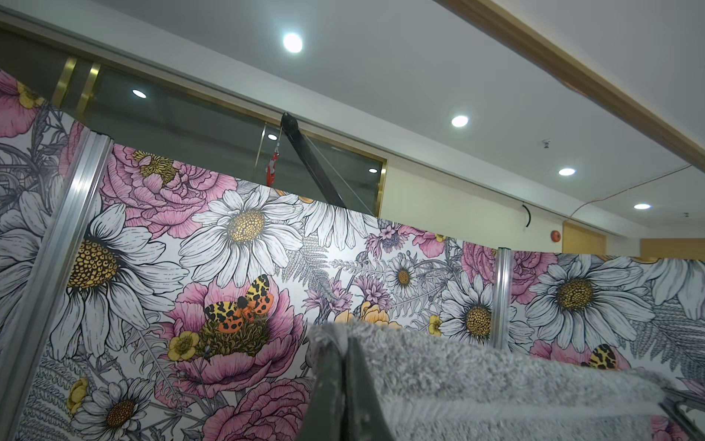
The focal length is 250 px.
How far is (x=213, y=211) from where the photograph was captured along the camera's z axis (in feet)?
1.98

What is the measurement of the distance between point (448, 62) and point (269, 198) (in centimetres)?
153.0

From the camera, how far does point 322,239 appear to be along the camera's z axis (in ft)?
2.34

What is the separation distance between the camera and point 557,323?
76.5cm

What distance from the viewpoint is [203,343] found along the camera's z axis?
22.80 inches

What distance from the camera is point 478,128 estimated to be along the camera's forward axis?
2182mm

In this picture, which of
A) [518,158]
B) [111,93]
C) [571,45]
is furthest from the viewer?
[518,158]

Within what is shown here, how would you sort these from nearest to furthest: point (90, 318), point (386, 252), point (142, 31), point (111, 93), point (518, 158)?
1. point (90, 318)
2. point (386, 252)
3. point (142, 31)
4. point (111, 93)
5. point (518, 158)

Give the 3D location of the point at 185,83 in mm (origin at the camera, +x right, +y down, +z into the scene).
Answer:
(-1349, -1032, 1942)

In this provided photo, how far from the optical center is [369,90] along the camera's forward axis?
1949 millimetres

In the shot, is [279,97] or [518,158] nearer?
[279,97]

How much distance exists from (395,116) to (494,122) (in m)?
0.80

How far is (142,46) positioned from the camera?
5.449ft

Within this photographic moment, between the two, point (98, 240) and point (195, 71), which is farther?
point (195, 71)

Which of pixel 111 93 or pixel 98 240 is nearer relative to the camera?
pixel 98 240

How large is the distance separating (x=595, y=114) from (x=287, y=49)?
221.7 centimetres

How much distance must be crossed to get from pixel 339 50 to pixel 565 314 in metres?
1.72

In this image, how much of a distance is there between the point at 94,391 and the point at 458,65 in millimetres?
2047

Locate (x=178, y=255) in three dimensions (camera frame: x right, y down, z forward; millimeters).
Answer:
(-405, 74, 569)

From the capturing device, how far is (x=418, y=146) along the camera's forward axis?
2467 mm

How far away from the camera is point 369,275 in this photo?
2.494 feet

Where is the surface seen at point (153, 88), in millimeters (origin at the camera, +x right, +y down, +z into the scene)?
(-1616, -1002, 1941)

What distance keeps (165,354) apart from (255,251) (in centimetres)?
27.6
